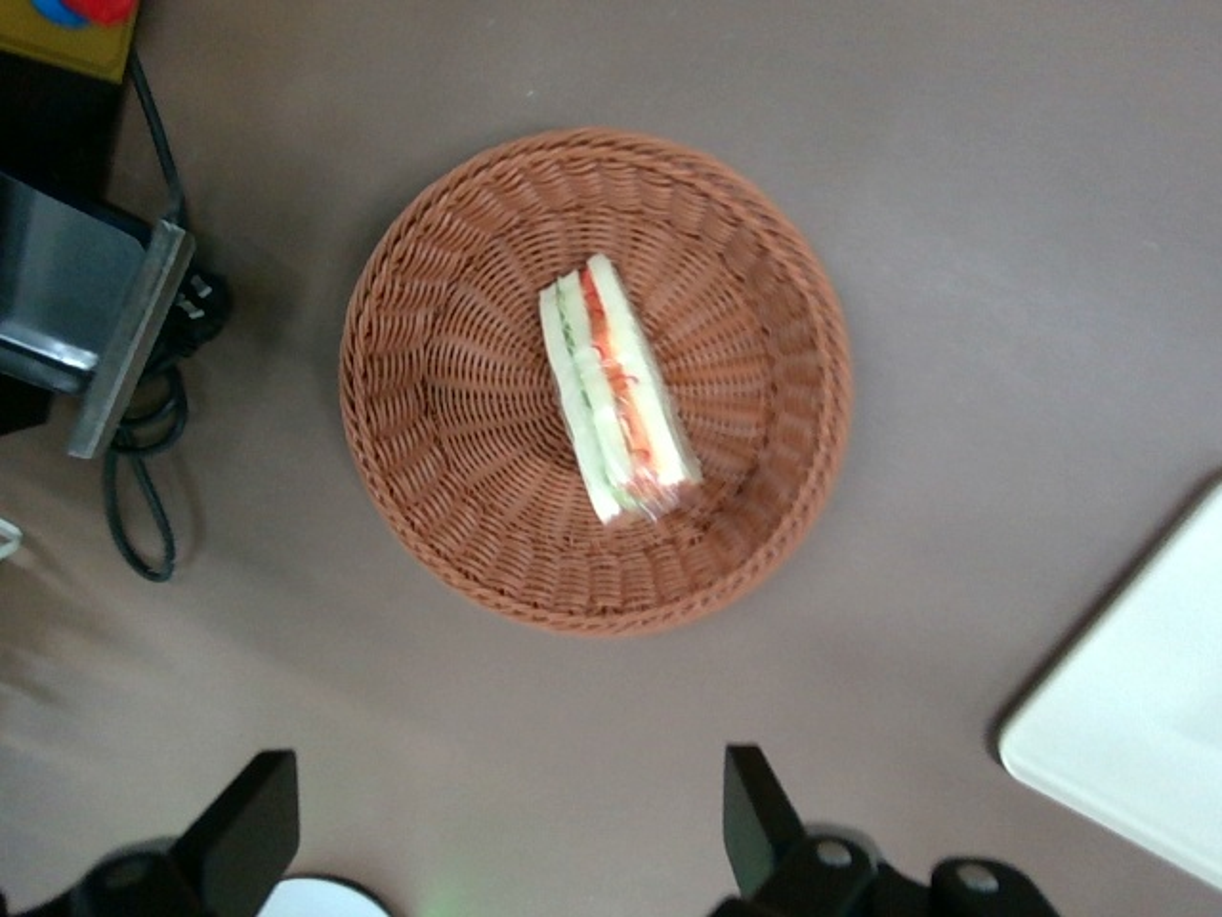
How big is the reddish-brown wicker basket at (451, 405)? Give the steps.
Physical span ≈ 28.8 cm
Opposite edges: (342, 382), (850, 382)
Span in pixels = 850 - 342 = 508 px
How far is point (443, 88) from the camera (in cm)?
42.8
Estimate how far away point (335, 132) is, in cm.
44.0
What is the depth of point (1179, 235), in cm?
42.3
